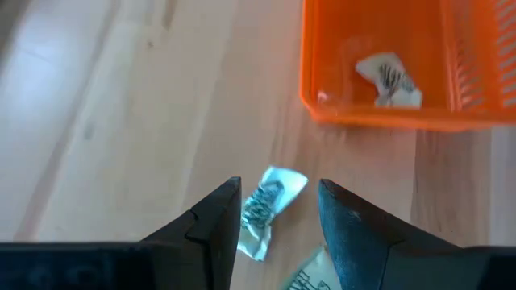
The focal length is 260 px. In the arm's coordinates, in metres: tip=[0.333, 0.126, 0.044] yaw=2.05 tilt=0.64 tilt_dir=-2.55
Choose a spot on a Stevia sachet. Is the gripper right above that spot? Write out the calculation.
Stevia sachet: at (266, 209)
Going straight down, the gripper lands at: (283, 200)
Gap right in the image ≈ -0.010 m
Gap up in the image ≈ -0.004 m
Image right, in the arm's axes = (cos(yaw), sin(yaw)) = (cos(2.05), sin(2.05)) = (-0.461, 0.887)
Image up, in the arm's axes = (-sin(yaw), cos(yaw)) = (-0.887, -0.461)
Move = gap right · image right + gap up · image up = -0.010 · (-0.461, 0.887) + (-0.004) · (-0.887, -0.461) = (0.008, -0.007) m
Target = tip + move = (0.333, 0.126) + (0.008, -0.007) = (0.341, 0.119) m
Distance to move = √(0.008² + (-0.007)²) = 0.011 m
Lined up (within 0.02 m)? 0.011 < 0.02, so yes
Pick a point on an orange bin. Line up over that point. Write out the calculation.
Orange bin: at (403, 113)
Going straight down, the gripper lands at: (283, 200)
Gap right in the image ≈ 0.057 m
Gap up in the image ≈ 0.037 m
Image right, in the arm's axes = (cos(yaw), sin(yaw)) = (cos(2.05), sin(2.05)) = (-0.461, 0.887)
Image up, in the arm's axes = (-sin(yaw), cos(yaw)) = (-0.887, -0.461)
Move = gap right · image right + gap up · image up = 0.057 · (-0.461, 0.887) + 0.037 · (-0.887, -0.461) = (-0.059, 0.034) m
Target = tip + move = (0.333, 0.126) + (-0.059, 0.034) = (0.274, 0.160) m
Distance to move = √((-0.059)² + 0.034²) = 0.068 m
Lined up before moving (within 0.02 m)? 0.068 ≥ 0.02, so no
